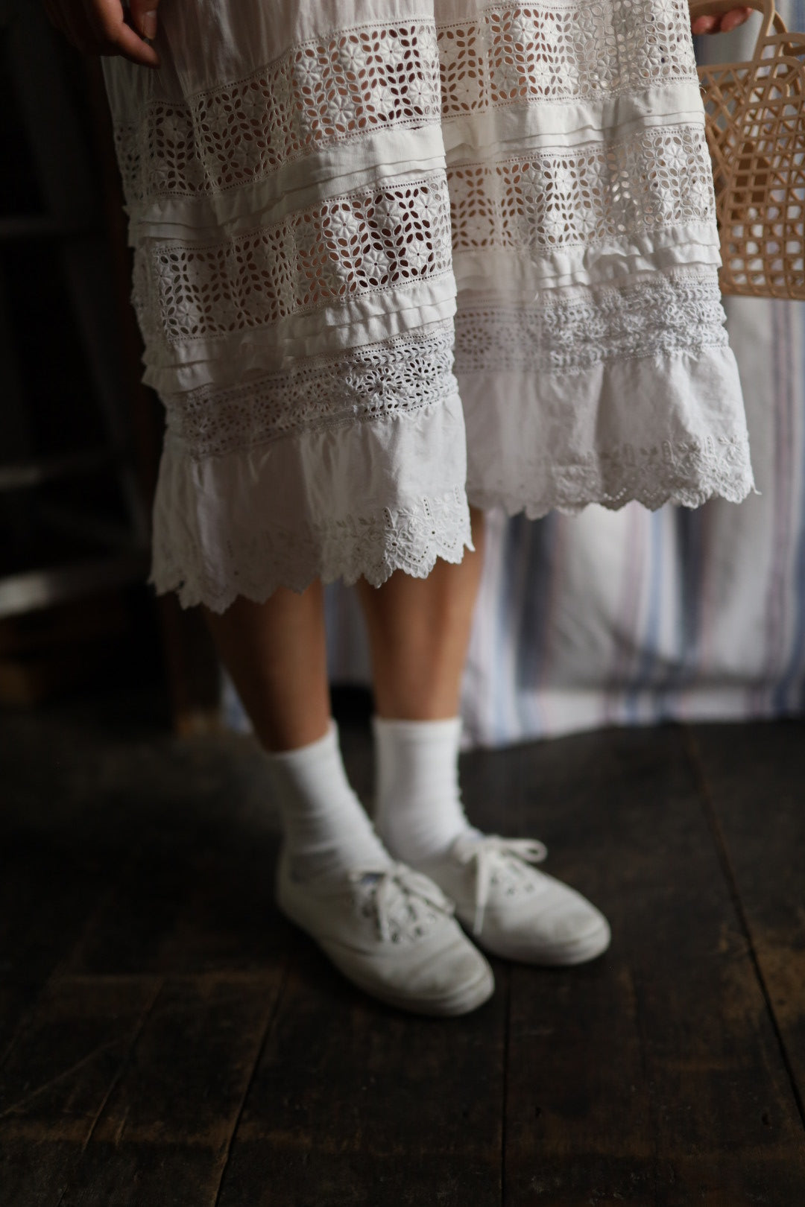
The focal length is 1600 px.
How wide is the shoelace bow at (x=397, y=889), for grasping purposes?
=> Roughly 8 cm.
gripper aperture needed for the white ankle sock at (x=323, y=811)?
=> Roughly 7 cm.
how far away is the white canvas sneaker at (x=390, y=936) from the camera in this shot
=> Roughly 128 cm.
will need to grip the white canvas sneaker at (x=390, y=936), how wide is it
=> Roughly 10 cm.
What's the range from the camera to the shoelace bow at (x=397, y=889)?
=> Roughly 131 cm.
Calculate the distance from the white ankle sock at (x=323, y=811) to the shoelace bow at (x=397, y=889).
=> Roughly 9 cm.
